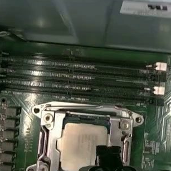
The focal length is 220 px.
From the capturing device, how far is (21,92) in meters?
0.207

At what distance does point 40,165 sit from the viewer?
0.205 metres

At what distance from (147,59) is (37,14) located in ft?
0.369

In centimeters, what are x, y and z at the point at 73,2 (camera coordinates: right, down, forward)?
(-0.5, -3.6, 9.5)

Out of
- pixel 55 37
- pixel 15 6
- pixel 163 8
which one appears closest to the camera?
pixel 163 8

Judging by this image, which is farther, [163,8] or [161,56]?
[161,56]

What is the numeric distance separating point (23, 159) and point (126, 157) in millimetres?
94

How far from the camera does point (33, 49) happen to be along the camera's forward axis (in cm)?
20.5

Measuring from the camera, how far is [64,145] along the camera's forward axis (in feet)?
0.656

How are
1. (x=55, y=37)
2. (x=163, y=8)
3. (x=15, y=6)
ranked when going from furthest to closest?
(x=55, y=37)
(x=15, y=6)
(x=163, y=8)

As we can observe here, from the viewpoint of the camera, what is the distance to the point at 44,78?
20.5 cm

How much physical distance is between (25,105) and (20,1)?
118 millimetres

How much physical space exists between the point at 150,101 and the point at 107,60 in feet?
0.174

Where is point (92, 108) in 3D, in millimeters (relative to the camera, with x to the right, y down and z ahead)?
(6, 21, 203)

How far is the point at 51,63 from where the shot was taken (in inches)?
8.05

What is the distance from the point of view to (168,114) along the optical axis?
0.664 feet

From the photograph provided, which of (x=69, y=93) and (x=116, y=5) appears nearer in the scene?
(x=116, y=5)

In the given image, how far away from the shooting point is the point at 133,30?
0.445ft

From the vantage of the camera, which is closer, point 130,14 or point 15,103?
point 130,14

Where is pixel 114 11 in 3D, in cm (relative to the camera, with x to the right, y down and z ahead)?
(1.4, -3.5, 10.1)

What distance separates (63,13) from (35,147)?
13.6 cm

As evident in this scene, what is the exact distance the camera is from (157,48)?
185 mm

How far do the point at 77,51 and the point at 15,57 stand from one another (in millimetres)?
58
